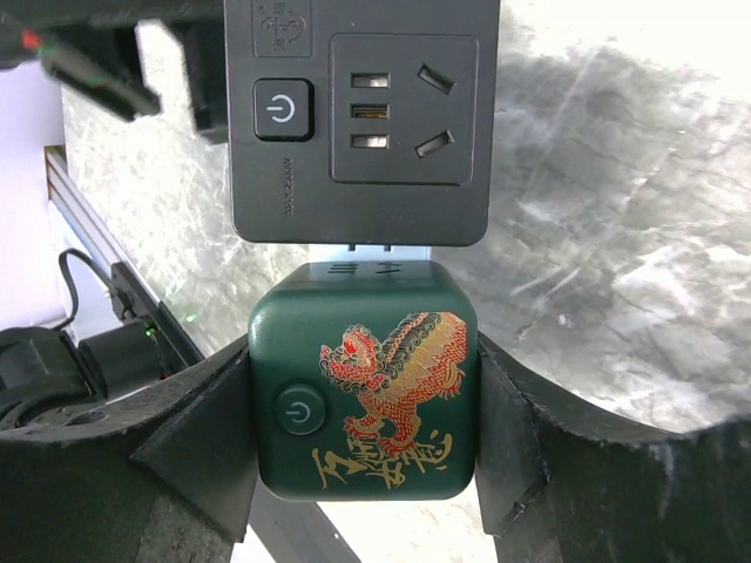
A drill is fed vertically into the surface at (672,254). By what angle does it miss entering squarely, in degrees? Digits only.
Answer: 0
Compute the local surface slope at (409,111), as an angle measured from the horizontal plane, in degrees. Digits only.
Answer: 40
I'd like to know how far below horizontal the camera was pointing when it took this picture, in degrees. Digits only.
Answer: 44
